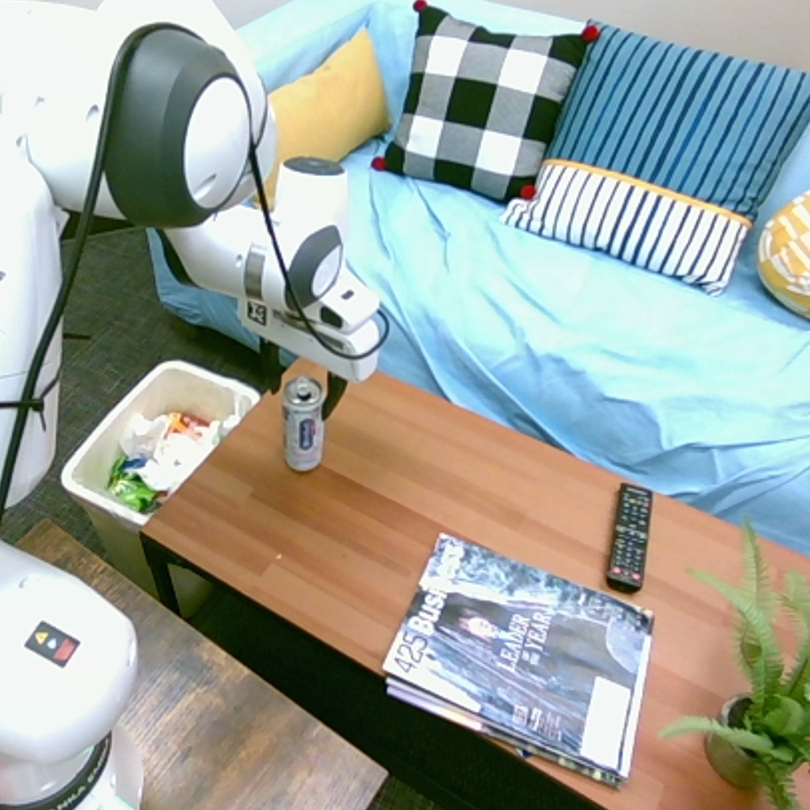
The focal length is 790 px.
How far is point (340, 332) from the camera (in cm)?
92.1
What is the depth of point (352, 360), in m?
0.944
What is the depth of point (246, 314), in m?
1.030
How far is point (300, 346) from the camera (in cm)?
99.3
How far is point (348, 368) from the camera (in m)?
0.957
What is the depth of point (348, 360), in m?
0.950
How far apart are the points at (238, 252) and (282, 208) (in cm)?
6.6
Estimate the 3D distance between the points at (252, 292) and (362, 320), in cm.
15.3
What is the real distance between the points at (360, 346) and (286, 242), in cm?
18.3
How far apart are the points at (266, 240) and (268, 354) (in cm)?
27.9
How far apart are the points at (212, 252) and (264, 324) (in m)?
0.216
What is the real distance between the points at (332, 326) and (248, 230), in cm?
16.9
